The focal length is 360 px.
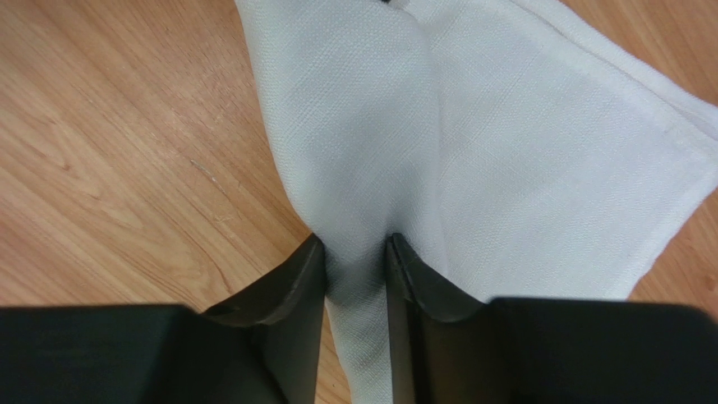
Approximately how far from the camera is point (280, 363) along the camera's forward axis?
6.3 cm

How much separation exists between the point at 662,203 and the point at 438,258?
4.56 inches

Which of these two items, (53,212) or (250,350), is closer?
(250,350)

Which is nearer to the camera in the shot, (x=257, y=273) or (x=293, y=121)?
(x=293, y=121)

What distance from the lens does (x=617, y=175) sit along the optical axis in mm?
168

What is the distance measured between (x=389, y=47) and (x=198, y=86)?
75mm

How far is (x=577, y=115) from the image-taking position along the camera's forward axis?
15.9 cm

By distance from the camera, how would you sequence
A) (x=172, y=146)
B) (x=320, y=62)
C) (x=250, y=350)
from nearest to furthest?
(x=250, y=350), (x=320, y=62), (x=172, y=146)

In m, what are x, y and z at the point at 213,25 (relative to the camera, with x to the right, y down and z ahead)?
(-0.053, -0.066, 0.136)

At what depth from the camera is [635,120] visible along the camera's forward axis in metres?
0.162

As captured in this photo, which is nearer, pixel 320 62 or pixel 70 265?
pixel 320 62

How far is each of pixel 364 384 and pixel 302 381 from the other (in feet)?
0.276

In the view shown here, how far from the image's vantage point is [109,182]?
145 mm

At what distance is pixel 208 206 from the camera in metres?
0.151

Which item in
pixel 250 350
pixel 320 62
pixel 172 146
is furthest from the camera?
pixel 172 146

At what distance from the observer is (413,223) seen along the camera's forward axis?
0.147m

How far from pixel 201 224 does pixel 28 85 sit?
8.0cm

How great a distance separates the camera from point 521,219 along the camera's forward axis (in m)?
0.167

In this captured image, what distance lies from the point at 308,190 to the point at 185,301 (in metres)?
0.081

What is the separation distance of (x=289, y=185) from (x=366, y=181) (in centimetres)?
2.8

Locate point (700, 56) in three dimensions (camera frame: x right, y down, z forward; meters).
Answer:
(0.153, -0.064, 0.159)

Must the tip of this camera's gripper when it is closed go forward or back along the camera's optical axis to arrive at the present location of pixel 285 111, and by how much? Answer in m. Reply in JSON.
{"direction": "back", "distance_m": 0.024}

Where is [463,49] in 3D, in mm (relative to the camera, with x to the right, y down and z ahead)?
(45, -62, 147)

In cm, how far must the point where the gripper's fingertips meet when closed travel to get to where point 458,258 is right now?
5.3

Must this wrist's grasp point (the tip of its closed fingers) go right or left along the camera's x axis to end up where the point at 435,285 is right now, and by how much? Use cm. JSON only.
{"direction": "right", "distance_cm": 2.1}

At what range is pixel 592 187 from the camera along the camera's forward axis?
168 mm

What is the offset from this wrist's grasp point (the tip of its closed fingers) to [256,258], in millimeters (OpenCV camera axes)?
(-42, 8, 9)
